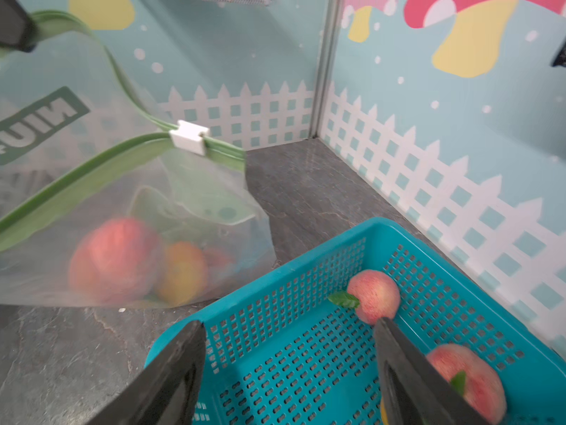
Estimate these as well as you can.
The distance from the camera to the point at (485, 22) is 363 mm.
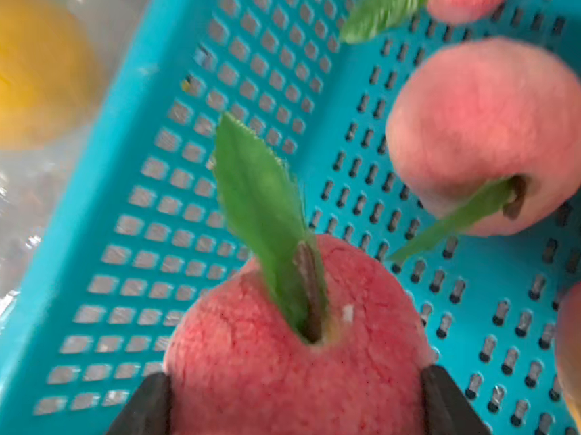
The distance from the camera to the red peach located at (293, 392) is 86 mm.
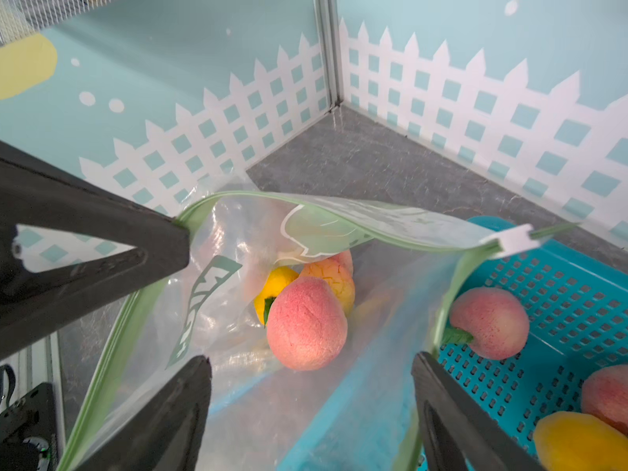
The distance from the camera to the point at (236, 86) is 530 mm.
